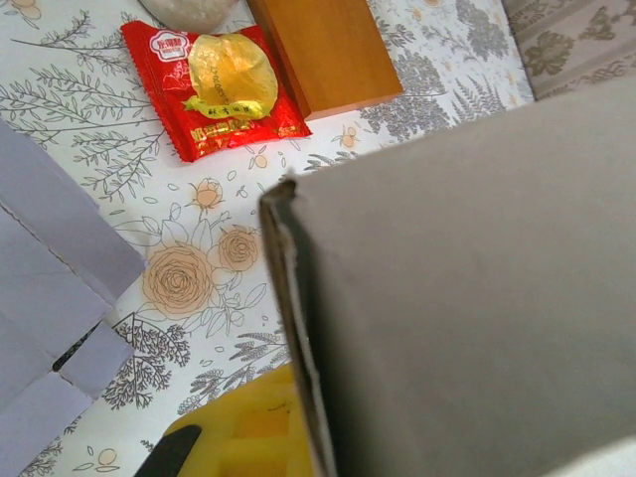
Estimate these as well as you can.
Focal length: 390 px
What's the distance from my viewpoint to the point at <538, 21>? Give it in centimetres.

Maybe 61 centimetres.

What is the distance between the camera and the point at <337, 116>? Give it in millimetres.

The point at <337, 116> sits about 321 millimetres away.

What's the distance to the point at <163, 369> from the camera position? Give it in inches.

8 inches from the camera.

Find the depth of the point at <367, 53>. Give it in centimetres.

Approximately 33 centimetres.

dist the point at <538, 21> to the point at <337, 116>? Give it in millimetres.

approx 505 millimetres

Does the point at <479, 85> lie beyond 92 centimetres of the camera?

no

